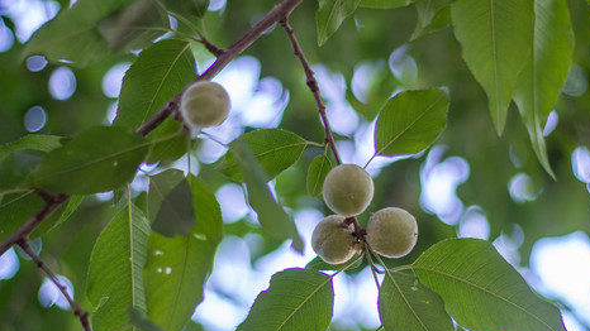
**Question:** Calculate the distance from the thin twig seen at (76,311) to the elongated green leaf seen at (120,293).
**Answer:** around 0.072 m

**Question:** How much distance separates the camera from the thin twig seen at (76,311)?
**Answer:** around 0.453 m

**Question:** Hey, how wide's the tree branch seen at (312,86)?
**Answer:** around 0.005 m

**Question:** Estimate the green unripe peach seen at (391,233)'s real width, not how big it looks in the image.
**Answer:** around 0.027 m

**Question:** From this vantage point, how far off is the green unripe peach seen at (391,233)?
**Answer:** around 0.513 m

